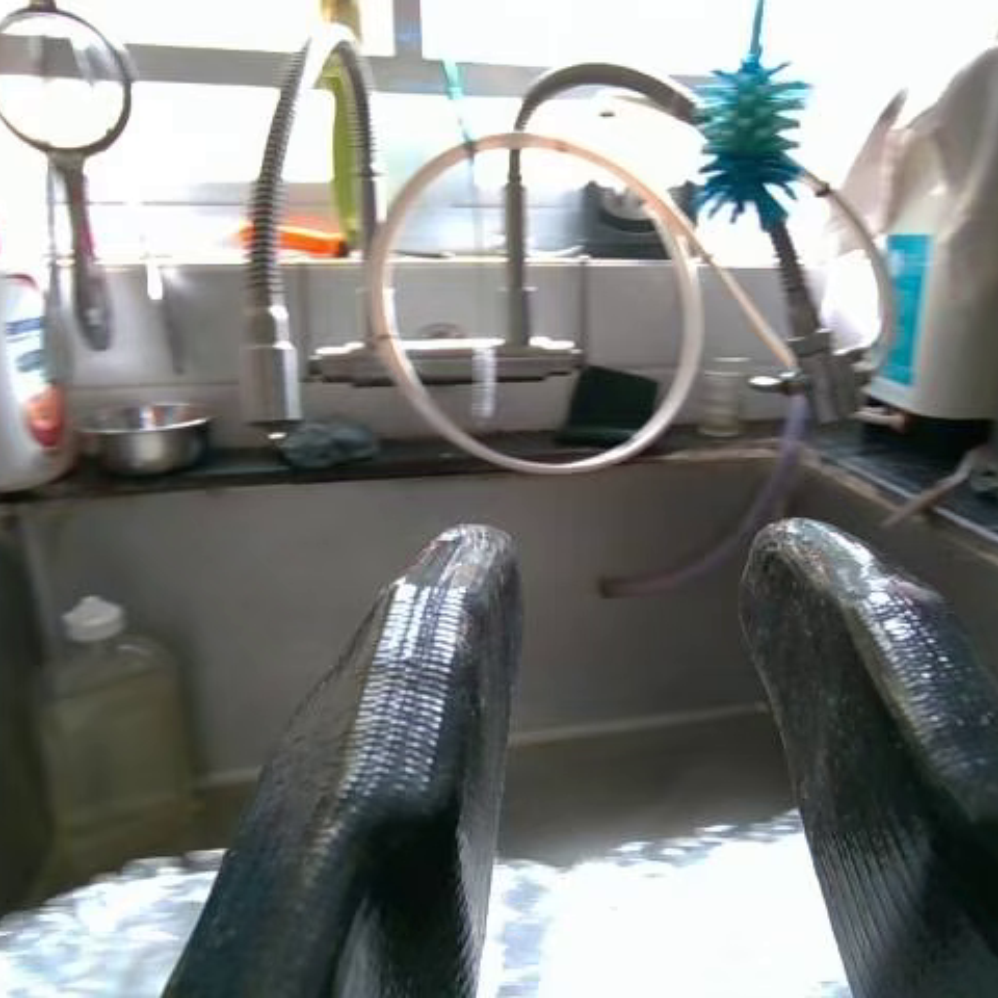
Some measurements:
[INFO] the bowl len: 7.6 centimeters
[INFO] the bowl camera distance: 51.9 centimeters
